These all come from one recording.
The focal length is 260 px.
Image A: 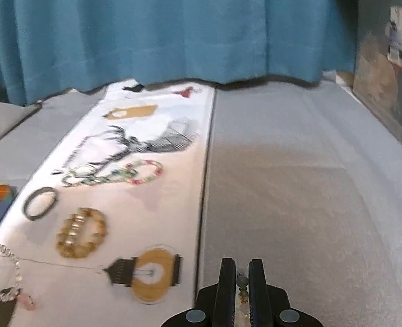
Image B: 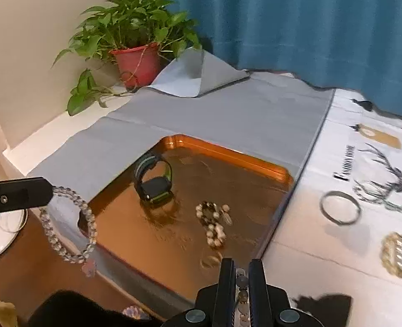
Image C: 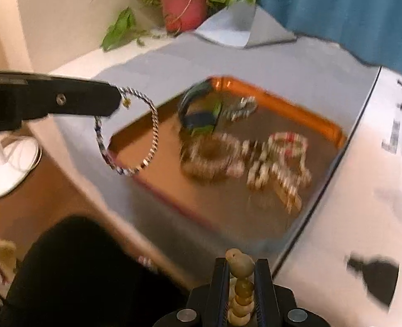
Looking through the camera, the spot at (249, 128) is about 0.359 m away.
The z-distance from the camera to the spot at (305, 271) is 0.206 m.
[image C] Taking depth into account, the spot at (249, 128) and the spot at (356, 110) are 0.235 m apart.
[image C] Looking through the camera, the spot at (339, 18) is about 0.593 m away.
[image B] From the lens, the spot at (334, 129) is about 0.511 m away.
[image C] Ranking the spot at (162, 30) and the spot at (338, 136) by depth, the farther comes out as the spot at (162, 30).
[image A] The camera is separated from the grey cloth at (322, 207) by 0.263 m.
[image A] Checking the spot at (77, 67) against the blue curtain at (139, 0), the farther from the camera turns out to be the spot at (77, 67).
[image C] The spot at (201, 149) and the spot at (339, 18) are 0.639 m apart.
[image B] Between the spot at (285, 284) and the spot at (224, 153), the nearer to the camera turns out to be the spot at (285, 284).
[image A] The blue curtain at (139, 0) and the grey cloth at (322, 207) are 0.582 m apart.
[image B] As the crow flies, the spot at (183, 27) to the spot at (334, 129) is 0.489 m.
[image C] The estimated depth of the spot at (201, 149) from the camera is 0.327 m.
